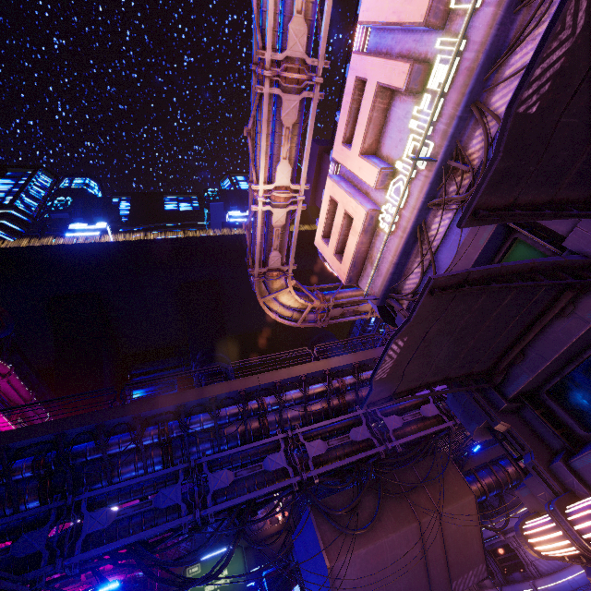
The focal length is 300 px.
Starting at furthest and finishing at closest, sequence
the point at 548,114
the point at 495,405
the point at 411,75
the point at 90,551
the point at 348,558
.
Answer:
the point at 348,558
the point at 90,551
the point at 495,405
the point at 411,75
the point at 548,114

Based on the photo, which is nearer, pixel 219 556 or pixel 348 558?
pixel 348 558

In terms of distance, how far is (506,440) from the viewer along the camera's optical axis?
28.9 ft

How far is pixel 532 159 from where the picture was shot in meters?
3.74

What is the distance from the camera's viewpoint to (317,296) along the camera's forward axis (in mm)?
22156

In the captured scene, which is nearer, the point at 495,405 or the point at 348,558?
the point at 495,405

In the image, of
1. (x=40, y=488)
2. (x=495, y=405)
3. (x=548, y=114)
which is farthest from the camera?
(x=40, y=488)

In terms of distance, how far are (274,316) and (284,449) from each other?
8322mm

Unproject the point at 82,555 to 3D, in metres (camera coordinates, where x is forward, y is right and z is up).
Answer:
(11.44, -8.24, -10.06)

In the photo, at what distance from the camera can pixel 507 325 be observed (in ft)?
22.7

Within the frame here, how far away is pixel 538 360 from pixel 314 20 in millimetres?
13908

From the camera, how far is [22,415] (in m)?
34.3

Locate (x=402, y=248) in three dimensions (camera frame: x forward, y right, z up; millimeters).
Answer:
(10008, 3612, 1579)

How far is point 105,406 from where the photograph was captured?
57812mm

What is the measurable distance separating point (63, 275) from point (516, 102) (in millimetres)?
74842

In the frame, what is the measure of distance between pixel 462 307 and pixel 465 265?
12.6 feet

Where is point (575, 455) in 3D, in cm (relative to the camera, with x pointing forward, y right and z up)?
(692, 656, -375)

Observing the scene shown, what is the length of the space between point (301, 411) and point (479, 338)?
1107 cm

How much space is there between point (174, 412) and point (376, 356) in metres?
11.9

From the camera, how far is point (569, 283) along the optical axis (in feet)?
18.4

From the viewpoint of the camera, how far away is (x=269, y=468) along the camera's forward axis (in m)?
14.6

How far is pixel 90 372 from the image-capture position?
59.2m

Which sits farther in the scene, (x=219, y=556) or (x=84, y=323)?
(x=84, y=323)
